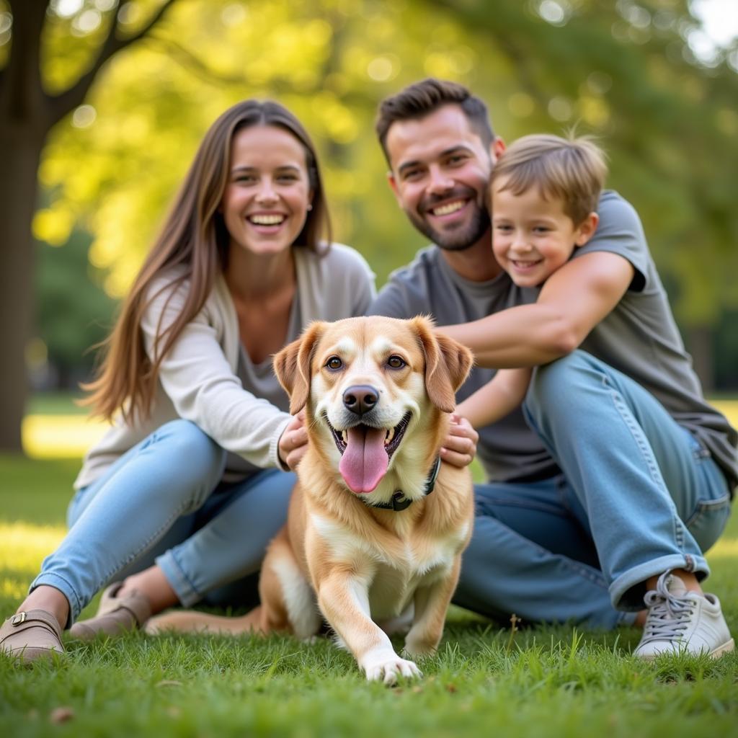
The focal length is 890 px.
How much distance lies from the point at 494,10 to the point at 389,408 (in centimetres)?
1134

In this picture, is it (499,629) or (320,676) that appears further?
(499,629)

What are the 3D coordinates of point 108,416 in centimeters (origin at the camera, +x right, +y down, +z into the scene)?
(-117, 21, 400)

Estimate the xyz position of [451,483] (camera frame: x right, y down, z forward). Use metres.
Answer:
(0.31, 0.43, 3.30)

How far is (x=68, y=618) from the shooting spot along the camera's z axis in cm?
308

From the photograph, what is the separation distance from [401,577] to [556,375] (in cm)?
95

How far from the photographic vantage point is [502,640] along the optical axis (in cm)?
341

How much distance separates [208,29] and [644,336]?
585 inches

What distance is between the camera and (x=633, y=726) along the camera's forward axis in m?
2.11

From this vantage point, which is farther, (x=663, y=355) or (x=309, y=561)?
(x=663, y=355)

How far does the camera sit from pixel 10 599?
3.91 metres

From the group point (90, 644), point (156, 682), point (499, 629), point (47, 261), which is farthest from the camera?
point (47, 261)

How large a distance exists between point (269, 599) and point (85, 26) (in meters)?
11.7

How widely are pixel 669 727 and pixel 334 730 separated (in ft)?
2.55

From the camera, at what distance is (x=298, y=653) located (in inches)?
122

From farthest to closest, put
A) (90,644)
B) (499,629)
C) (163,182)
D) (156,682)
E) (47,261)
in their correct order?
1. (47,261)
2. (163,182)
3. (499,629)
4. (90,644)
5. (156,682)

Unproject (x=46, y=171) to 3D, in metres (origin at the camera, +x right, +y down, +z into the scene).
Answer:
(-5.11, -3.13, 14.13)

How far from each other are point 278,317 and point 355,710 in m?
2.51

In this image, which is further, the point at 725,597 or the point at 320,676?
the point at 725,597

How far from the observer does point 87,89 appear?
11672 mm

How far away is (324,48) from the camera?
15250 millimetres

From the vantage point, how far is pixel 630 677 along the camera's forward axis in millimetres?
2564

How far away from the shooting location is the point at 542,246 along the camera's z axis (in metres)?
3.63
